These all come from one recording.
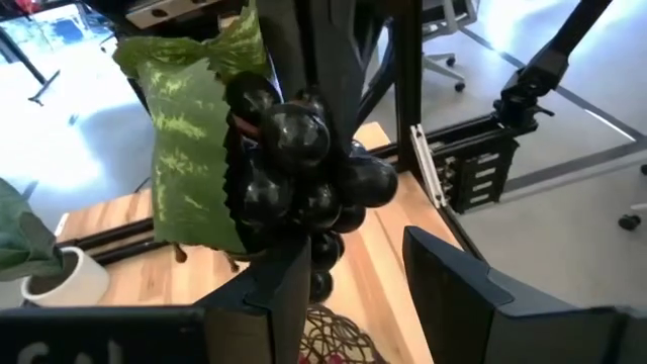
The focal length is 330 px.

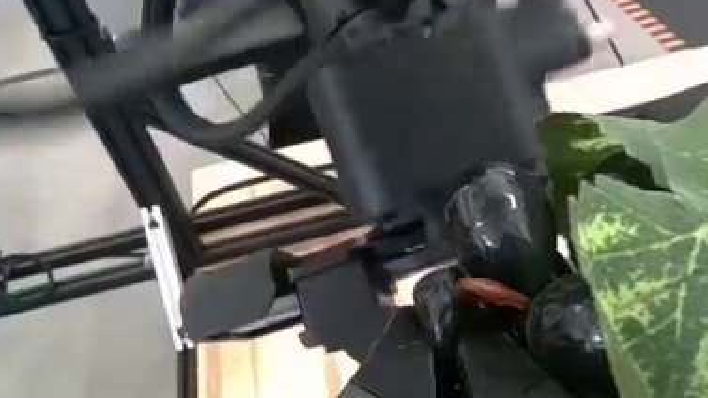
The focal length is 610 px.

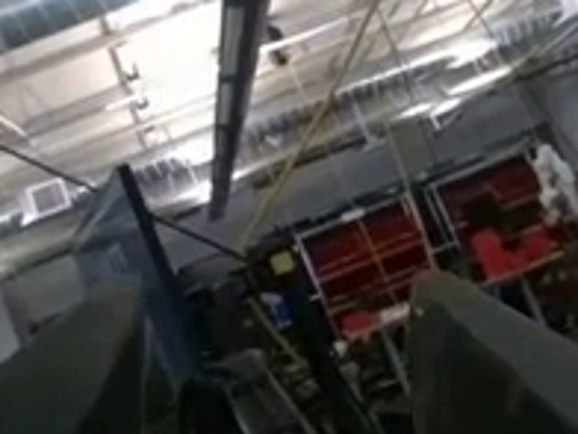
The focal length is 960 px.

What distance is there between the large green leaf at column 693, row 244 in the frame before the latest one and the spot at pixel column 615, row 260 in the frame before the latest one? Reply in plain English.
The 3D distance between the large green leaf at column 693, row 244 in the frame before the latest one and the spot at pixel column 615, row 260 in the frame before the latest one comes to 10mm.
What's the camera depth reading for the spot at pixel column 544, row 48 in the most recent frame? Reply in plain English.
The distance from the camera to the spot at pixel column 544, row 48 in the most recent frame is 5573mm.
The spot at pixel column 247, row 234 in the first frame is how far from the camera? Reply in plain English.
The camera depth at the spot at pixel column 247, row 234 in the first frame is 93mm.
